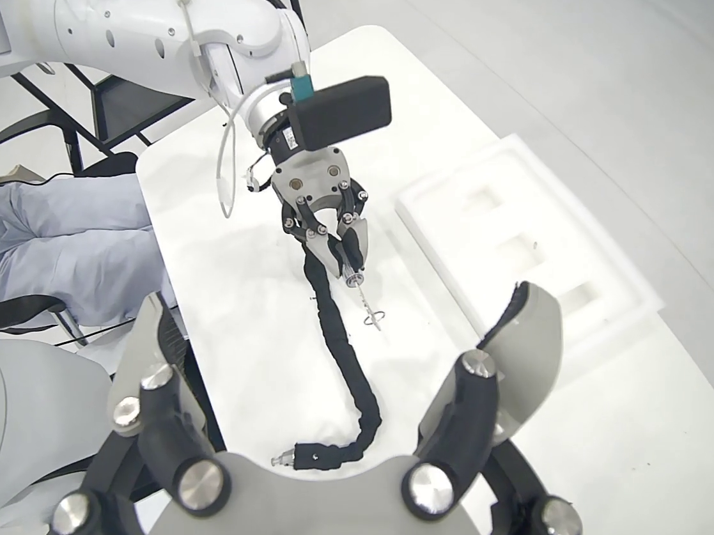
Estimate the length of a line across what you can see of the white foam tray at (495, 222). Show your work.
Real size ≈ 30.5 cm
Edge pixels: (458, 164), (595, 353)
Apparent size = √((595 - 458)² + (353 - 164)²) = 233 px
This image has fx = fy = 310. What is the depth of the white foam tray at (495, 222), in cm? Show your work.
Distance = focal length × real size / apparent size = 310 × 30.5 / 233 = 40.6 cm
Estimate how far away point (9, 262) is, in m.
0.62
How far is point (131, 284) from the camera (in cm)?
65.5
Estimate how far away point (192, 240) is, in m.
0.54
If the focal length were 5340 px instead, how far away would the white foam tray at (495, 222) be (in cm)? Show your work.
Distance = focal length × real size / apparent size = 5340 × 30.5 / 233 = 699.0 cm
